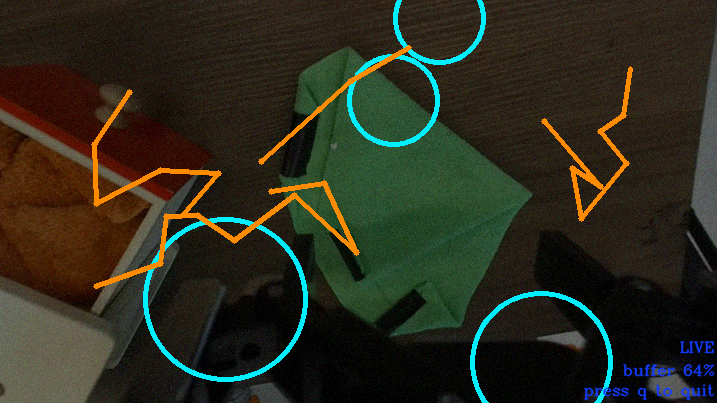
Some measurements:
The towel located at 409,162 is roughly 0.184 m across.
